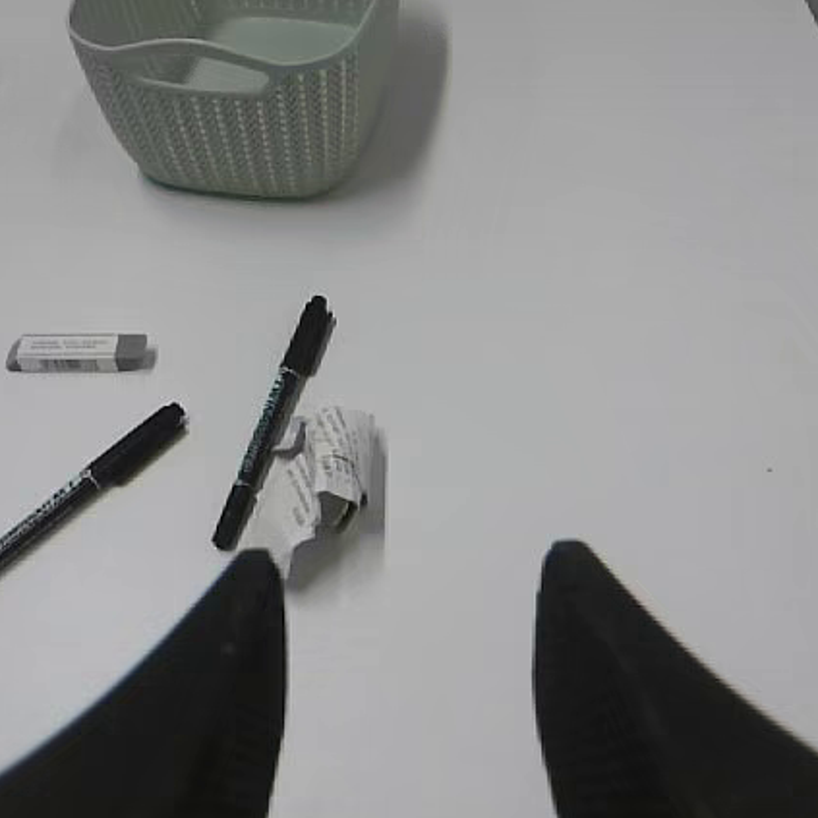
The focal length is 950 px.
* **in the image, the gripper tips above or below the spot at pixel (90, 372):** Below.
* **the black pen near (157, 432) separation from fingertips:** 31.0 cm.
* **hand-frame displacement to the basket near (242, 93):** Left 7.4 cm, up 2.8 cm, forward 37.2 cm.
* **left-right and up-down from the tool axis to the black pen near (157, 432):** Left 10.6 cm, down 10.0 cm.
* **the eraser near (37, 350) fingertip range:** 36.4 cm.
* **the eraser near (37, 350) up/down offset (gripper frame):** Down 7.8 cm.
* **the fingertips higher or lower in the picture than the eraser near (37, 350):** Lower.
